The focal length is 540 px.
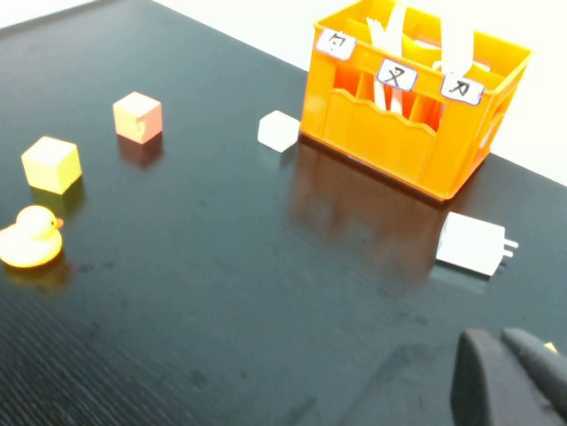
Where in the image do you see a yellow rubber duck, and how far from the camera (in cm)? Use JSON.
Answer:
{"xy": [30, 239], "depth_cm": 43.1}

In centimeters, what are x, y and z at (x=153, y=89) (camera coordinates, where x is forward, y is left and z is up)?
(66.1, 15.7, 16.6)

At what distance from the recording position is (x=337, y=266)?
488 mm

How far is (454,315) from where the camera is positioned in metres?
0.464

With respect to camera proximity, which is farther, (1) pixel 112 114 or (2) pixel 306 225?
(1) pixel 112 114

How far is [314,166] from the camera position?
59.2 cm

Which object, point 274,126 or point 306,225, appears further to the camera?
point 274,126

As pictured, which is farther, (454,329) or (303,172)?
(303,172)

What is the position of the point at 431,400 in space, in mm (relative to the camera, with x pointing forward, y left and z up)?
(401, -110, -130)

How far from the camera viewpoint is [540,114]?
0.629 metres

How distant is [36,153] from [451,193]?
1.350 ft

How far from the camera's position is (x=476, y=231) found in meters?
0.503

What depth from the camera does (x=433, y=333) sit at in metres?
0.447

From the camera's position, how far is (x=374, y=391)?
1.313ft

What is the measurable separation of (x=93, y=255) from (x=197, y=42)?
0.417 m

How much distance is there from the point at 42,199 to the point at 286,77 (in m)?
0.364

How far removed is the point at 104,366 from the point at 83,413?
0.035 meters

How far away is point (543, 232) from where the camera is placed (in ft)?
1.842
